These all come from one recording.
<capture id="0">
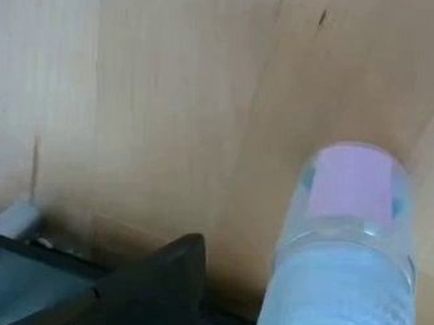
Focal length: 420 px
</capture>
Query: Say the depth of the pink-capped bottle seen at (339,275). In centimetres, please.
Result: About 8 centimetres.
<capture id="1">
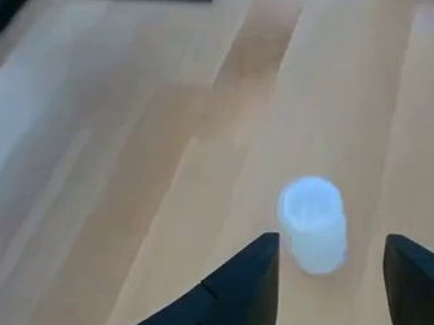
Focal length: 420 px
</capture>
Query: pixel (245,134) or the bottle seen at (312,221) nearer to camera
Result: It's the bottle seen at (312,221).
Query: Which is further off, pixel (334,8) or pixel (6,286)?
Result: Pixel (334,8) is further.
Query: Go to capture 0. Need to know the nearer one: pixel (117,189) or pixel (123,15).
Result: Pixel (123,15) is closest.
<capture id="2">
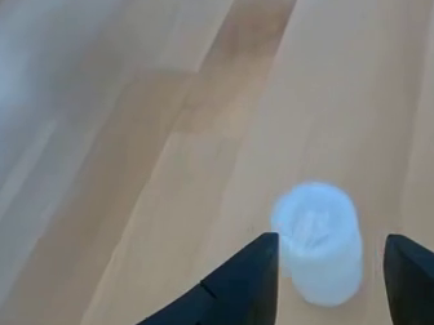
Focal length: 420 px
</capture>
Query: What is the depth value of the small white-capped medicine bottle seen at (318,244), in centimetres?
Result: The small white-capped medicine bottle seen at (318,244) sits about 14 centimetres away.
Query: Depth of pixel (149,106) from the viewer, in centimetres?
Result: Maybe 28 centimetres.
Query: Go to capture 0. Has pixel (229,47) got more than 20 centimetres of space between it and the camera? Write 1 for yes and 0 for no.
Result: 0
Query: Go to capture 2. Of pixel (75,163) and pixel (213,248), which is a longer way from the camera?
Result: Pixel (75,163), it's more distant.
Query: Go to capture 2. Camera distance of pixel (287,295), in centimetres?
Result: About 19 centimetres from the camera.
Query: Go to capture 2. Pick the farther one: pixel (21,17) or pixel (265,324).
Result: That would be pixel (21,17).
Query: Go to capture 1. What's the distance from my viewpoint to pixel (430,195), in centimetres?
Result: Roughly 24 centimetres from the viewpoint.
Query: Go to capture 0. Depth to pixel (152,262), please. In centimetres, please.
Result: I'd estimate 9 centimetres.
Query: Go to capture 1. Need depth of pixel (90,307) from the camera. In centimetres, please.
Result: Roughly 27 centimetres.
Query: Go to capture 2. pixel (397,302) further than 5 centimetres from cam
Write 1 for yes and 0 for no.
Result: 1
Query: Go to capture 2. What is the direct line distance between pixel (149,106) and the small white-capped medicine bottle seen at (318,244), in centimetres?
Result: Around 17 centimetres.
